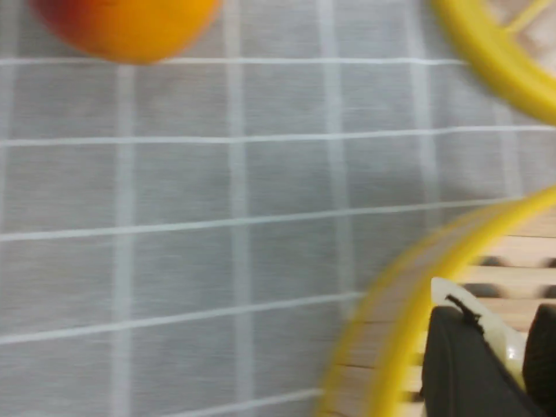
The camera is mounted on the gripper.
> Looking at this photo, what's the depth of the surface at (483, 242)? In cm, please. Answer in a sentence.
The estimated depth of the surface at (483, 242) from the camera is 19.0cm.
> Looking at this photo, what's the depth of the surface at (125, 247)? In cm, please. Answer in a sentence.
The estimated depth of the surface at (125, 247) from the camera is 21.9cm.
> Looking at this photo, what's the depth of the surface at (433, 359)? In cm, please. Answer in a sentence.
The estimated depth of the surface at (433, 359) from the camera is 10.6cm.
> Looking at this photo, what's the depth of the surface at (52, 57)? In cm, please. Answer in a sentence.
The estimated depth of the surface at (52, 57) from the camera is 23.1cm.
